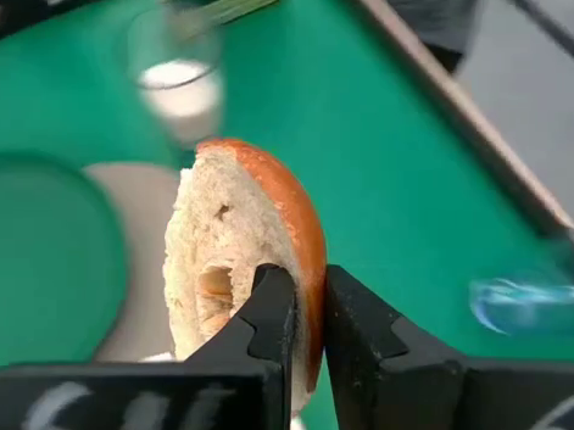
Please determine whether pixel (160, 251) is closer to the camera than pixel (117, 45). Return a boolean.
true
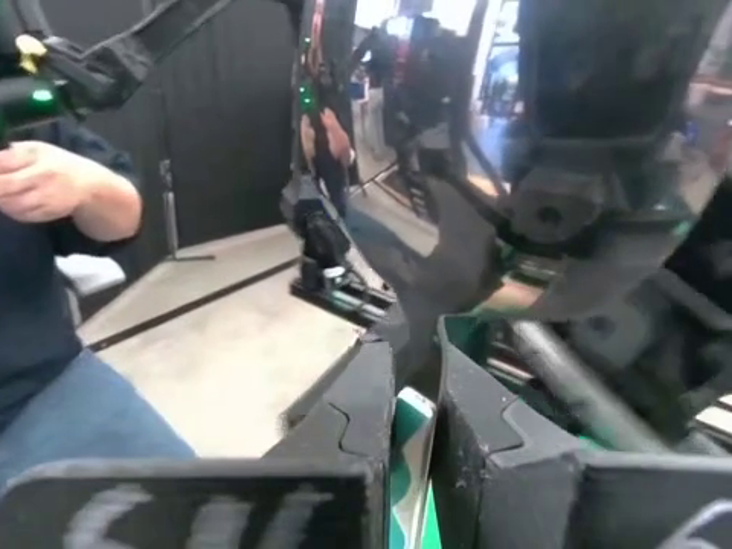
Please determine whether pixel (77, 267) is closer to the camera than pixel (685, 194). Return a boolean.
false
